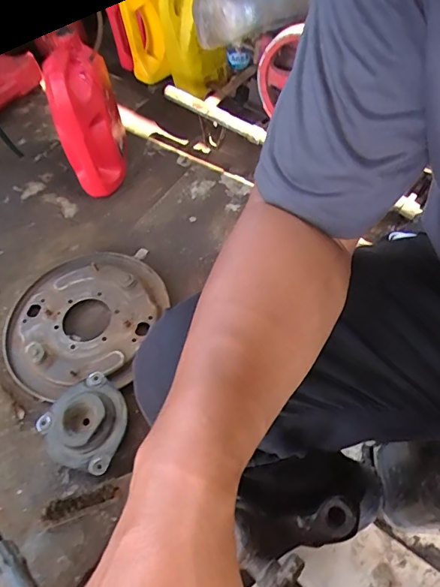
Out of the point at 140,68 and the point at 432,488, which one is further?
the point at 140,68

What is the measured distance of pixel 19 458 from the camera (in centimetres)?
70.8

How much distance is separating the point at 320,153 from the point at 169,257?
643mm

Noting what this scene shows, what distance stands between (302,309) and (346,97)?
12.5cm

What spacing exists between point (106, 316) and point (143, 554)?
0.684 meters

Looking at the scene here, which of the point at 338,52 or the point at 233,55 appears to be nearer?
the point at 338,52

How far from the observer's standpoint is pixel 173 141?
106.2 cm

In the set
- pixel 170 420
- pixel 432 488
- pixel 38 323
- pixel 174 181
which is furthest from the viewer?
pixel 174 181

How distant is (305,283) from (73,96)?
697 millimetres

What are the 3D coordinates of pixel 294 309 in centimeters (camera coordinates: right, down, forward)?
(4.4, 1.0, 26.3)

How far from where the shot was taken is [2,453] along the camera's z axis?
714 mm

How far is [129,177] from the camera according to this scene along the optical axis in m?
0.985

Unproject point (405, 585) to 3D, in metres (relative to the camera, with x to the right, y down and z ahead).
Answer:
(0.248, 0.390, 0.594)

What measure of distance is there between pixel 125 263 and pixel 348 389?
0.618 meters

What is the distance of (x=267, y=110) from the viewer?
84.7 centimetres

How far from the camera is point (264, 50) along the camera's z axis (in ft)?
2.530

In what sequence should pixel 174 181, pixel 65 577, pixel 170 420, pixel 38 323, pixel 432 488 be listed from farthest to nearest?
pixel 174 181
pixel 38 323
pixel 65 577
pixel 432 488
pixel 170 420

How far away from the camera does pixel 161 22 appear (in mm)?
1012

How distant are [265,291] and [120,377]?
547mm

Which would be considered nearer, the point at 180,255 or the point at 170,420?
the point at 170,420

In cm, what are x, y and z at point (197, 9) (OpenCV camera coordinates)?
(-4.0, -51.9, 81.3)

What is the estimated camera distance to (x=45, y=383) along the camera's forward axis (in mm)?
750

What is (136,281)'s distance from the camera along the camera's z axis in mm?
836
